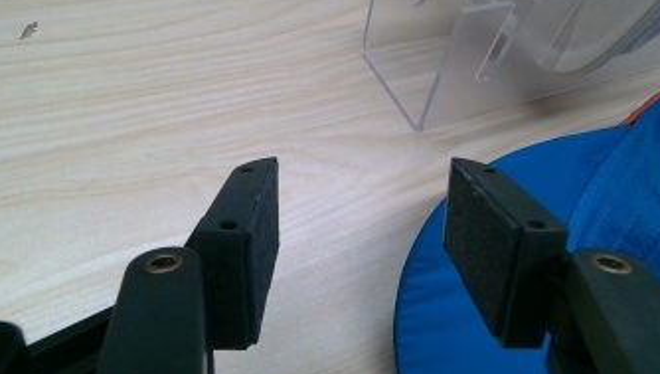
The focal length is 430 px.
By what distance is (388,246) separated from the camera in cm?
17.9

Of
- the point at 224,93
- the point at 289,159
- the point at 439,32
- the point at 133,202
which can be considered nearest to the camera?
the point at 133,202

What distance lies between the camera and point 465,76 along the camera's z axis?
196mm

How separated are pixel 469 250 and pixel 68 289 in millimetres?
142

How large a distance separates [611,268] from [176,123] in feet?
0.614

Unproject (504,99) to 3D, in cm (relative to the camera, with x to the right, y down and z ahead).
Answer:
(9.4, -4.7, 22.9)

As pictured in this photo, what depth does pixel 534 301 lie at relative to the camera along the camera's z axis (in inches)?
3.07

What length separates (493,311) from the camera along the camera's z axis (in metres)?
0.083

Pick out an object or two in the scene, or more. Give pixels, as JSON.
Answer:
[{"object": "clear acrylic stand", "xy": [455, 66]}]

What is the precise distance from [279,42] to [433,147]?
0.109 m

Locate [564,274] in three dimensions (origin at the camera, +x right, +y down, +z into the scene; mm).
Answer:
(41, 15, 75)

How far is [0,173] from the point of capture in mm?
181

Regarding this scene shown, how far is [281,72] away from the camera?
23.5 cm

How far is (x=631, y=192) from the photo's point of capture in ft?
0.531

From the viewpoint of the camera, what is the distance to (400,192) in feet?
0.641

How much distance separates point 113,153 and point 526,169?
173mm

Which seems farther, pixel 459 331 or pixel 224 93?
pixel 224 93

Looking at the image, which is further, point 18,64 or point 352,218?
point 18,64
